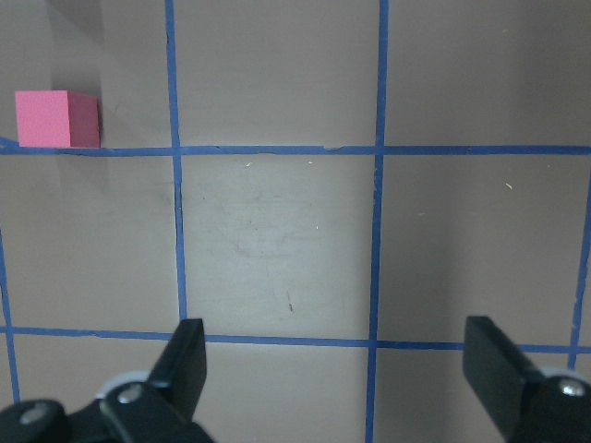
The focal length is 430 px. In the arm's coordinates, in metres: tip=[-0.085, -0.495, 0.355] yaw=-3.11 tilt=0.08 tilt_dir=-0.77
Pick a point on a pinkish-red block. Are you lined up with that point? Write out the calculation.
Pinkish-red block: pixel (54, 119)
Where the gripper would land: (337, 208)
Offset right in the picture ≈ -0.302 m
Offset up in the picture ≈ 0.106 m
Picture right, in the arm's axes = (cos(yaw), sin(yaw)) = (cos(-3.11), sin(-3.11)) = (-1.000, -0.032)
Picture up, in the arm's axes = (-sin(yaw), cos(yaw)) = (0.032, -1.000)
Move = offset right × picture right + offset up × picture up = -0.302 × (-1.000, -0.032) + 0.106 × (0.032, -1.000) = (0.305, -0.096) m
Target = tip + move = (-0.085, -0.495) + (0.305, -0.096) = (0.220, -0.591) m
Distance to move = √(0.305² + (-0.096)²) = 0.320 m
Lined up (within 0.02 m)? 0.320 ≥ 0.02, so no
